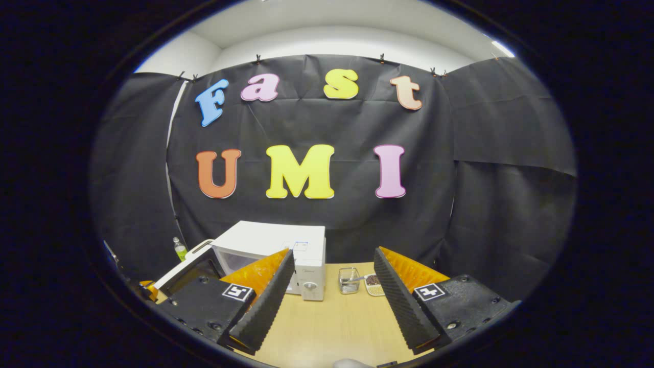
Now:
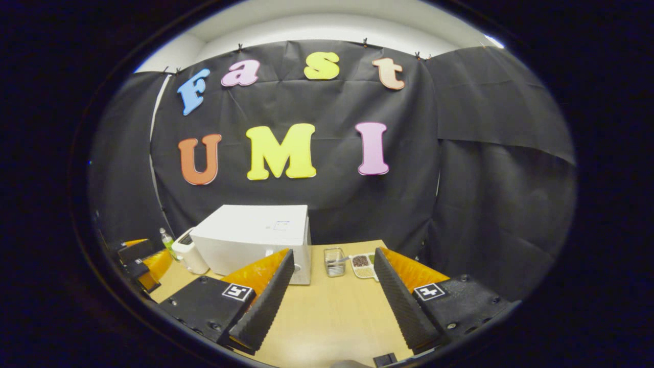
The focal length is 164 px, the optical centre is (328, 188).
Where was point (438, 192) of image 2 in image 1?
[452, 213]
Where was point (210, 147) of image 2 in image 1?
[229, 162]
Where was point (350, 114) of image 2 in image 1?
[369, 136]
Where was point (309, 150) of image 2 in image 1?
[328, 171]
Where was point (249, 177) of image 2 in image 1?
[268, 195]
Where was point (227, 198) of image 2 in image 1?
[244, 214]
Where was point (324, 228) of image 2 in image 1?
[341, 248]
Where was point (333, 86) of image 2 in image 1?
[353, 106]
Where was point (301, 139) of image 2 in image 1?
[321, 160]
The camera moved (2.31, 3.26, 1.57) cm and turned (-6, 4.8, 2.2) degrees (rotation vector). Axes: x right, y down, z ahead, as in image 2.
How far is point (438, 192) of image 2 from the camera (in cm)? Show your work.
In image 1: (452, 213)
Lens distortion: too large to triangulate
Depth ~ 87.6 cm
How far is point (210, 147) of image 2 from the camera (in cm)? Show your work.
In image 1: (229, 162)
Lens distortion: too large to triangulate
Depth ~ 66.5 cm
